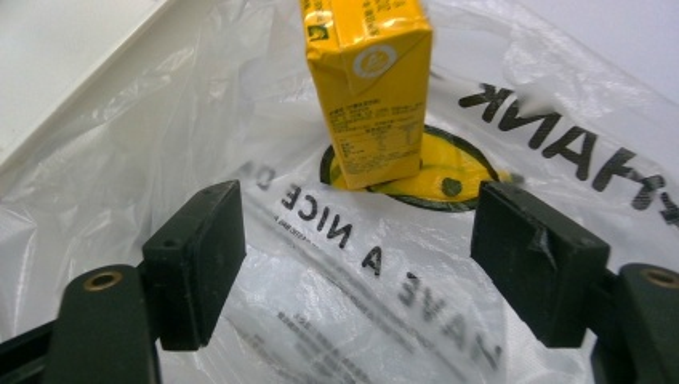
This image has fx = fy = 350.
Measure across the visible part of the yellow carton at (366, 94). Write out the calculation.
Real size ≈ 4.1 cm
Endpoints: (317, 94), (426, 94)
Size in pixels = 426 − 317 = 109 px
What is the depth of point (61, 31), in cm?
30.5
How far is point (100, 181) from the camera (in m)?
0.157
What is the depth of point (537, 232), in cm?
7.6
